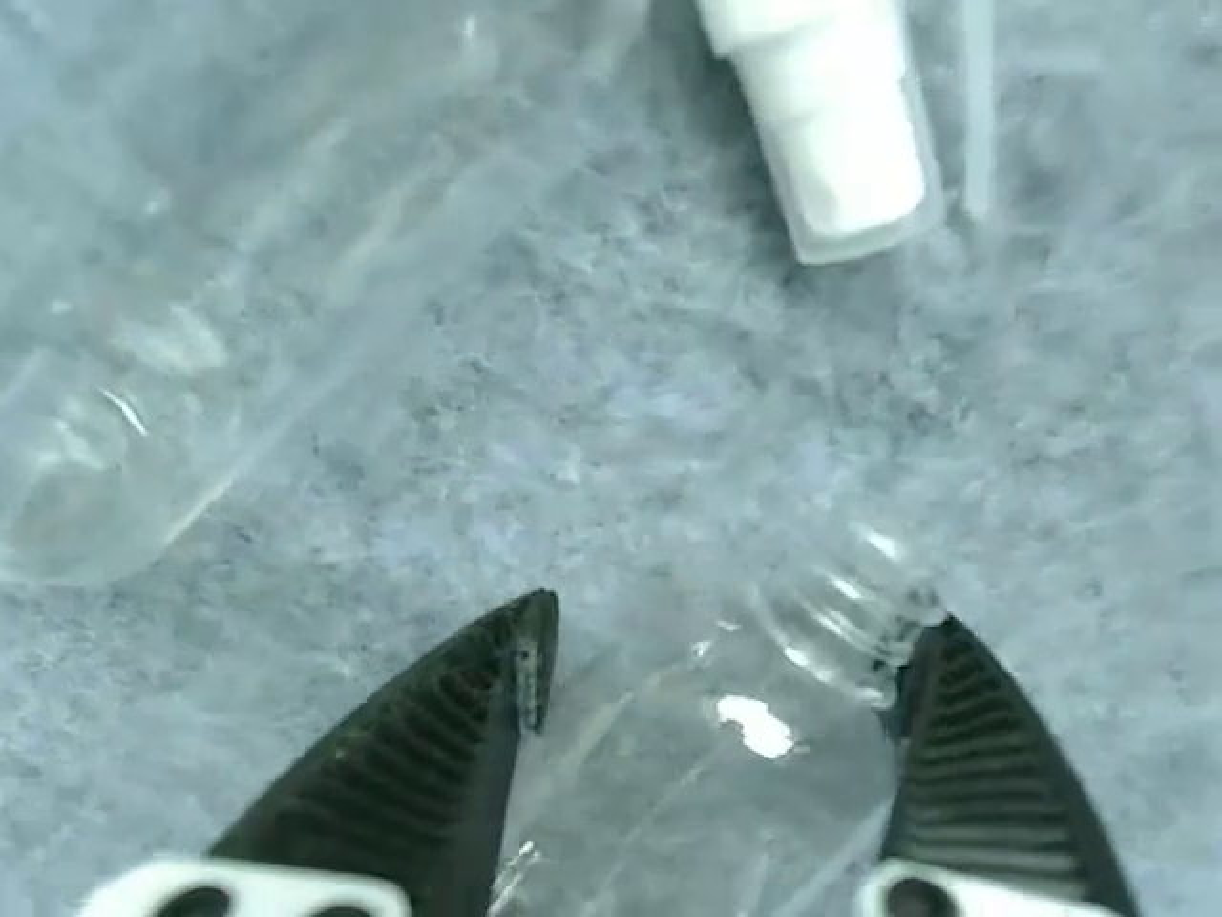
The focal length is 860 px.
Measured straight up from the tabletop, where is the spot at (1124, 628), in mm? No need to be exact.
about 0 mm
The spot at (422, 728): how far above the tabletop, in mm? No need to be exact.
about 33 mm
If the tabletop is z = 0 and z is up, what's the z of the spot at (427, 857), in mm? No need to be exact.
about 49 mm
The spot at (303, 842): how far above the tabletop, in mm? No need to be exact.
about 50 mm
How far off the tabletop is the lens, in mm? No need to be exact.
about 113 mm
